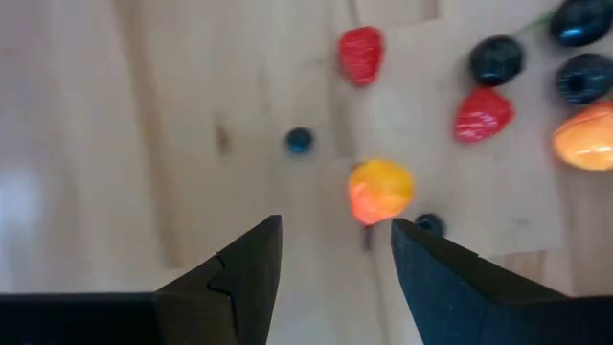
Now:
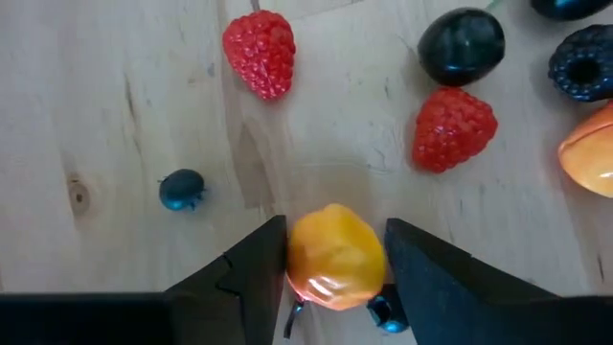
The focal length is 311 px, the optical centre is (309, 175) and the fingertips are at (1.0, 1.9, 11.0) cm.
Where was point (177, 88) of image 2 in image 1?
[297, 72]
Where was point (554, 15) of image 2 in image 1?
[562, 43]
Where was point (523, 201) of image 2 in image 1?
[523, 167]
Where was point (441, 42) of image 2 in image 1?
[483, 58]
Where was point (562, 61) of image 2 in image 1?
[564, 75]
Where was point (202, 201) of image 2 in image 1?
[310, 149]
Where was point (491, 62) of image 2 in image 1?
[513, 73]
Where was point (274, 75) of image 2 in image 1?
[371, 69]
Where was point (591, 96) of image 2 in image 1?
[582, 100]
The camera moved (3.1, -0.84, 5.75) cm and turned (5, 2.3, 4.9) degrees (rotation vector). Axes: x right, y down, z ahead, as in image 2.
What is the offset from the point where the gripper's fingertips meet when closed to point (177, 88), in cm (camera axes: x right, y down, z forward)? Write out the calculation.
Same point in image 1: (297, 72)
Lens distortion: small
Corrected for the turn = (297, 72) rotated by (-5, -2.3, -4.9) degrees = (277, 103)
Shift in x = 277 - 177 = 100 px
Pixels from centre = 277 - 309 = -32 px
Depth = (focal length * move right - pixels from centre * move ahead) / shift = (311 * 3.1 - (-32) * 5.75) / 100 = (964.1 - (-184)) / 100 = 1148.1 / 100 = 11.5 cm
Right of the camera = (x - centre x) * depth / focal length = (177 - 309) * 11.5 / 311 = -4.9 cm
Down from the camera = (y - centre y) * depth / focal length = (88 - 175) * 11.5 / 311 = -3.2 cm
From the fingertips = (right, down, depth) - fingertips = (-4.9, -3.2, 11.5) - (1.0, 1.9, 11.0) = (-5.9, -5.1, 0.5) cm
Would the fingertips close on that exact spot? no
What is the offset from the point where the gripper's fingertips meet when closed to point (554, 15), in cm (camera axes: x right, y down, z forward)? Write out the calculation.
Same point in image 1: (562, 43)
Lens distortion: small
Corrected for the turn = (562, 43) rotated by (-5, -2.3, -4.9) degrees = (524, 58)
Shift in y = 58 - 15 = 43 px
Pixels from centre = 58 - 175 = -117 px
Depth = (focal length * move down - pixels from centre * move ahead) / shift = (311 * (-0.84) - (-117) * 5.75) / 43 = (-261.24 - (-672.75)) / 43 = 411.51 / 43 = 9.6 cm
Right of the camera = (x - centre x) * depth / focal length = (554 - 309) * 9.6 / 311 = 7.6 cm
Down from the camera = (y - centre y) * depth / focal length = (15 - 175) * 9.6 / 311 = -4.9 cm
From the fingertips = (right, down, depth) - fingertips = (7.6, -4.9, 9.6) - (1.0, 1.9, 11.0) = (6.6, -6.8, -1.4) cm
Would the fingertips close on that exact spot? no
